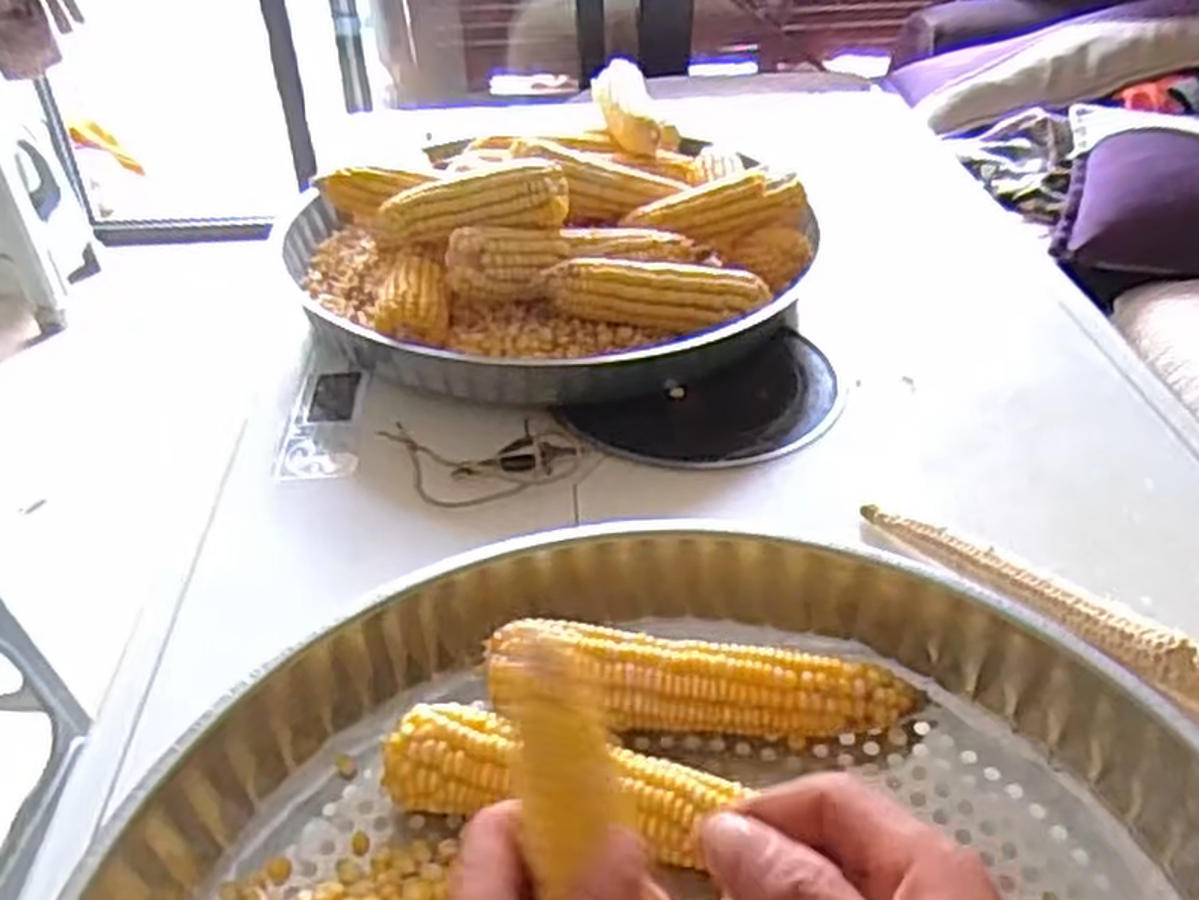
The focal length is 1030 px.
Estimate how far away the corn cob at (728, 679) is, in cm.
52.9
